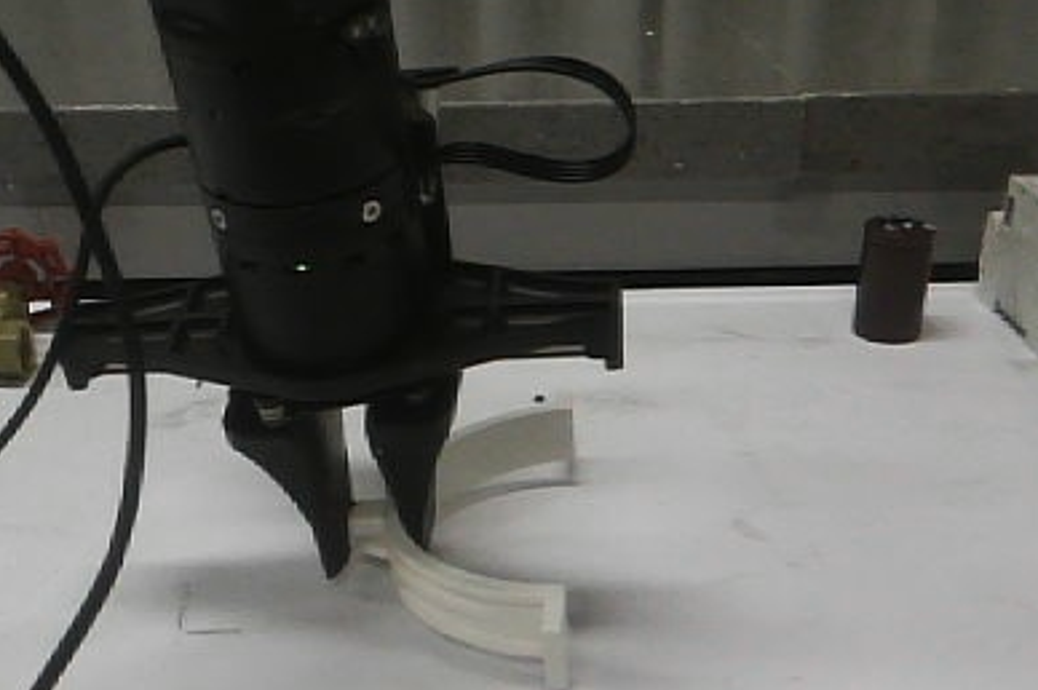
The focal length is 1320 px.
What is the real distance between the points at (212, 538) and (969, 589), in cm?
25.0
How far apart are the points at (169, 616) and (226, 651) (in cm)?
2.7
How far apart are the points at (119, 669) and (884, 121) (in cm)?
43.5
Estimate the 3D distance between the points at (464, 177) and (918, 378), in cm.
22.8
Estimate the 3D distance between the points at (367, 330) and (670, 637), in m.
0.135
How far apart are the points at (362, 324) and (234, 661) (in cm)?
11.4
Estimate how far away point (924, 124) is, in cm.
62.3
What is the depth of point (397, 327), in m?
0.353
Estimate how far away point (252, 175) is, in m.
0.319
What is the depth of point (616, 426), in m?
0.527
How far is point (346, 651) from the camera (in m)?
0.394
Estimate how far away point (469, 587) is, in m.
0.372
